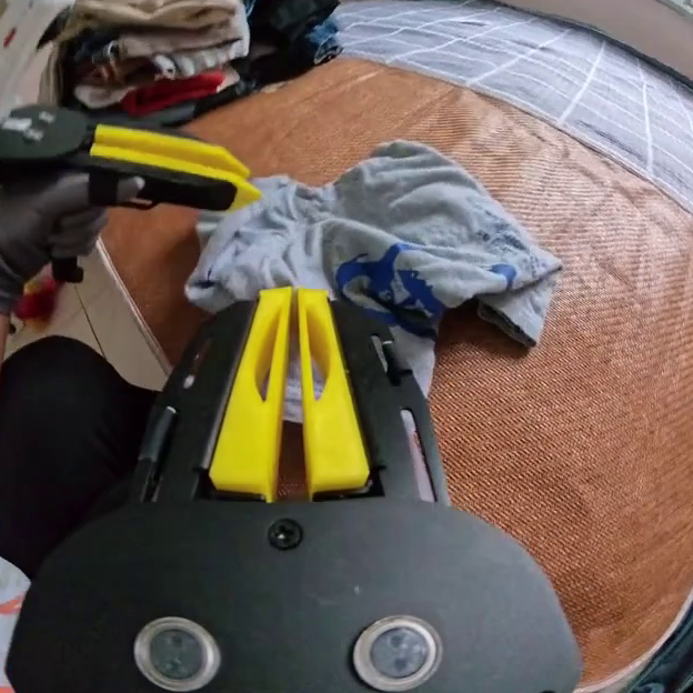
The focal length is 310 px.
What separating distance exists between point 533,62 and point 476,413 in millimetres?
1027

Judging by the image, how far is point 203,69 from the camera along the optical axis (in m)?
0.374

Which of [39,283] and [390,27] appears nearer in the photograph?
[390,27]

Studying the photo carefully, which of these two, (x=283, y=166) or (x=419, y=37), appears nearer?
(x=283, y=166)

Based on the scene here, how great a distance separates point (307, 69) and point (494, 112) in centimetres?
44.6

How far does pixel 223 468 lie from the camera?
0.208 ft

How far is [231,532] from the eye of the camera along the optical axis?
0.159 feet

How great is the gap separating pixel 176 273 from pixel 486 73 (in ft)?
2.656

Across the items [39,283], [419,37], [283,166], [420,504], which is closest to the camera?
[420,504]

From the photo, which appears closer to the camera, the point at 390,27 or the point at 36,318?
the point at 390,27

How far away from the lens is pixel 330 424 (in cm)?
7.5

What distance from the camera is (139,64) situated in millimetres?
298

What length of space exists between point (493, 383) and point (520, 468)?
3.05 inches

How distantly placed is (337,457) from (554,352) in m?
0.292

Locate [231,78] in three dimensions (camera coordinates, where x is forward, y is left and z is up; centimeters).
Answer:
(46.6, 22.9, 55.5)

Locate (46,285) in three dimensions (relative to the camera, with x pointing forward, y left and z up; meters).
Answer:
(1.010, 1.397, 0.227)

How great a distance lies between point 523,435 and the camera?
0.248m

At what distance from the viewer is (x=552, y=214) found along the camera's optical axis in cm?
34.5

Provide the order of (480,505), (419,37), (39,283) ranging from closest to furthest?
1. (480,505)
2. (419,37)
3. (39,283)

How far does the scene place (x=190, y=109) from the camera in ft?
1.505

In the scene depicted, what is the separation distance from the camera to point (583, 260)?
315 millimetres

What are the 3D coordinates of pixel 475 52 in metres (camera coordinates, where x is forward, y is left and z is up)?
(0.597, -0.407, 0.802)

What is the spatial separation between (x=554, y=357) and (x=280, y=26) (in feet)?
2.450
